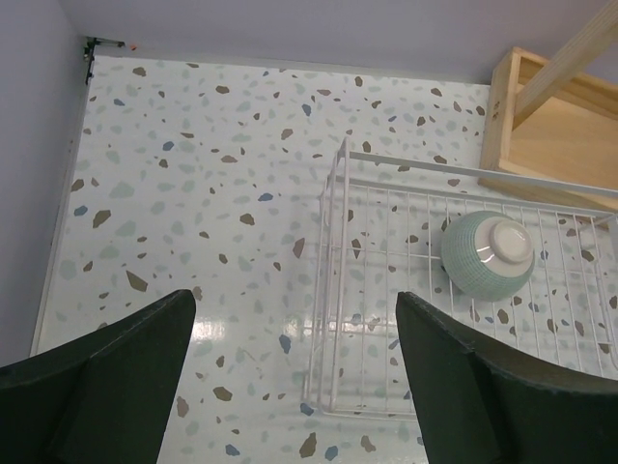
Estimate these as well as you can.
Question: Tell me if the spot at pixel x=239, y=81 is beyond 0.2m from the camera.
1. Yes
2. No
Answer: 1. Yes

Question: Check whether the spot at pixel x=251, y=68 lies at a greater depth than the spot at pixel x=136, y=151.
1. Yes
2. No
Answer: 1. Yes

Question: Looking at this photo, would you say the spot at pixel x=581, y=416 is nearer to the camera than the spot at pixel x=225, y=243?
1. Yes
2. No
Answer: 1. Yes

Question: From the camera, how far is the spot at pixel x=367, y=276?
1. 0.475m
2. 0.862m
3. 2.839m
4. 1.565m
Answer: 1. 0.475m

